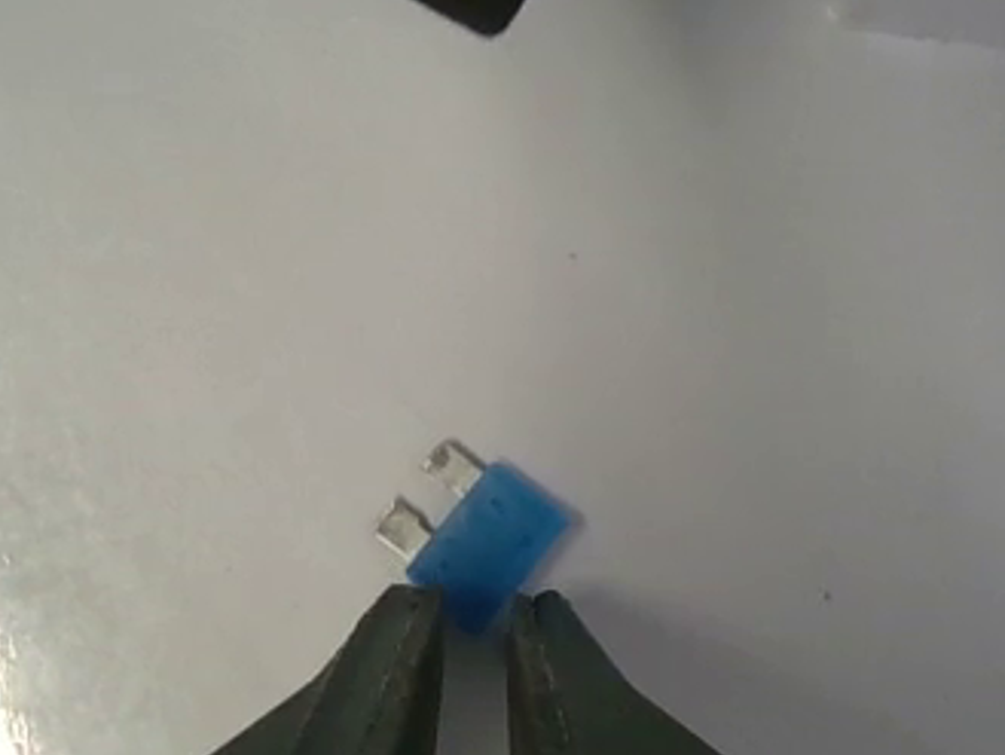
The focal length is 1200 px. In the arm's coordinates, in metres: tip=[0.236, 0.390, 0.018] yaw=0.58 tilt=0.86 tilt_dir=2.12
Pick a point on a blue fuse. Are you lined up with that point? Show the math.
Blue fuse: at (502, 524)
Spot straight below the gripper: (448, 611)
Offset right in the image ≈ 0.007 m
Offset up in the image ≈ 0.011 m
Image right, in the arm's axes = (cos(yaw), sin(yaw)) = (cos(0.58), sin(0.58)) = (0.836, 0.548)
Image up, in the arm's axes = (-sin(yaw), cos(yaw)) = (-0.548, 0.836)
Move = offset right · image right + offset up · image up = 0.007 · (0.836, 0.548) + 0.011 · (-0.548, 0.836) = (0.000, 0.013) m
New position = tip + move = (0.236, 0.390) + (0.000, 0.013) = (0.236, 0.403) m
Length of the move = √(0.000² + 0.013²) = 0.013 m
Lined up (within 0.02 m)? 0.013 < 0.02, so yes
